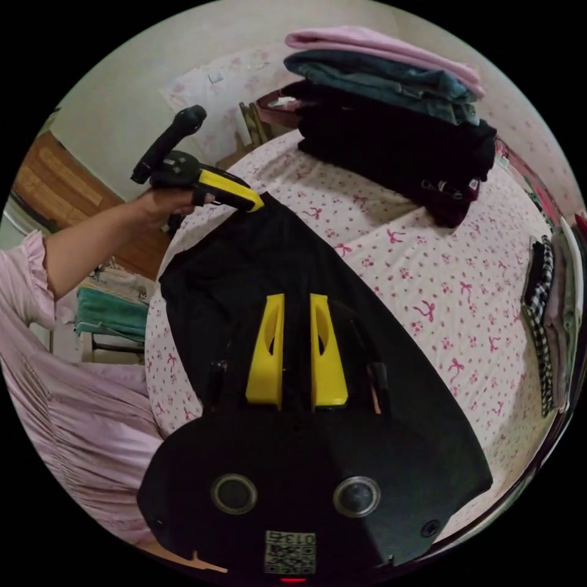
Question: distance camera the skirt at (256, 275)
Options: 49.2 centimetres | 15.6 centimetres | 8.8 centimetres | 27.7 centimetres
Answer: 27.7 centimetres

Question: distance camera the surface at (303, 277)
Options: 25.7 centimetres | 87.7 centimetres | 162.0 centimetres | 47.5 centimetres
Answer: 25.7 centimetres

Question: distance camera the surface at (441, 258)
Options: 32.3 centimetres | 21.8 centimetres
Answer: 21.8 centimetres

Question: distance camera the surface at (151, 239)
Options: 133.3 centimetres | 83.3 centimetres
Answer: 133.3 centimetres

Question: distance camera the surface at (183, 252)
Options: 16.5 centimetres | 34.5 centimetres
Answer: 34.5 centimetres

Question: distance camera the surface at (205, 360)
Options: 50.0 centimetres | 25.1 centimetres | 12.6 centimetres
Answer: 25.1 centimetres

